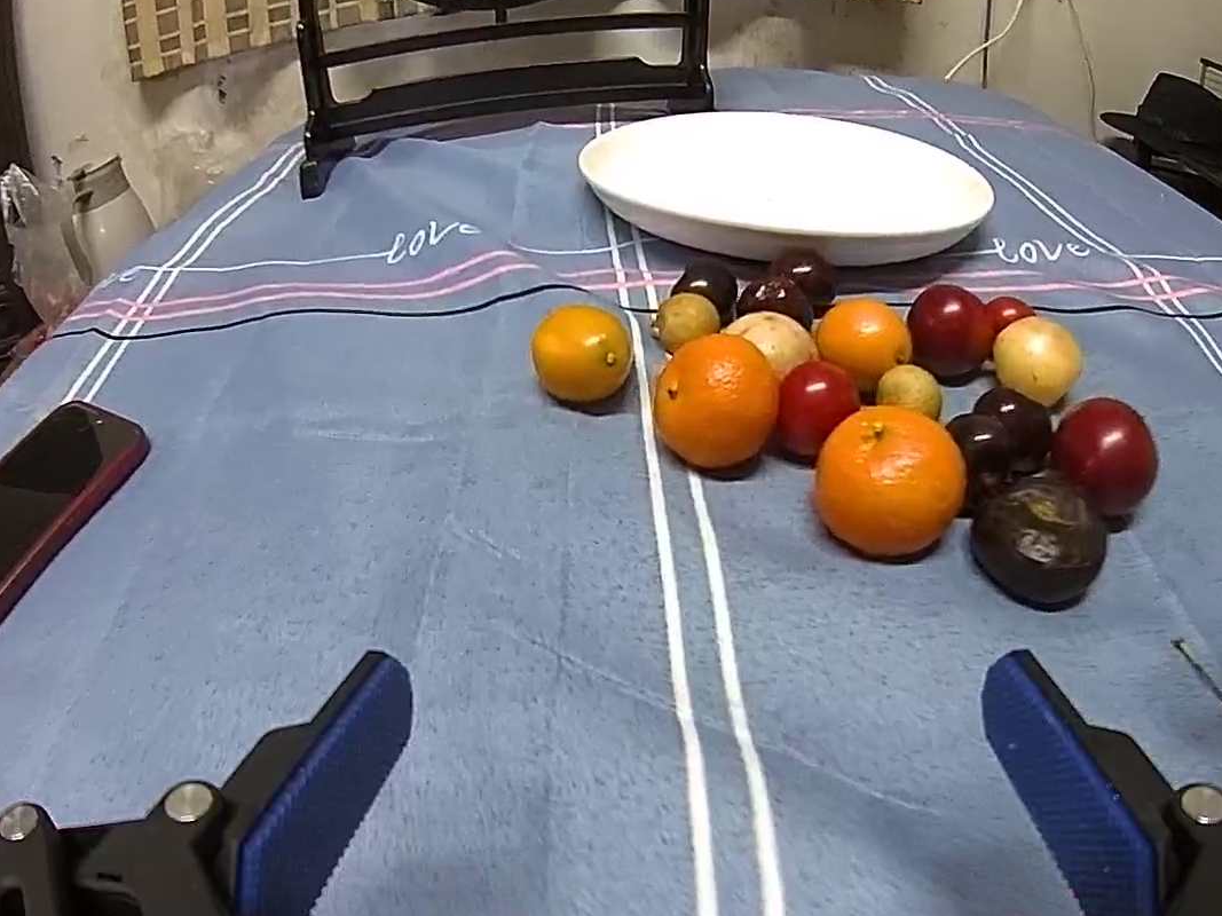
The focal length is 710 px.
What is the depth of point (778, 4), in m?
1.079
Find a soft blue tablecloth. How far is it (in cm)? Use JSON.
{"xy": [466, 553], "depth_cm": 20.5}
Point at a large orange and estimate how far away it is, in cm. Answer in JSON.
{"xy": [890, 481], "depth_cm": 19.1}
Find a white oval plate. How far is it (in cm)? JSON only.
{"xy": [787, 187], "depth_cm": 44.1}
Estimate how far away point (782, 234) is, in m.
0.315
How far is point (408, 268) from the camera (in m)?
0.356
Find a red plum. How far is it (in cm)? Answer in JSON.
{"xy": [1104, 456], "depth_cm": 20.3}
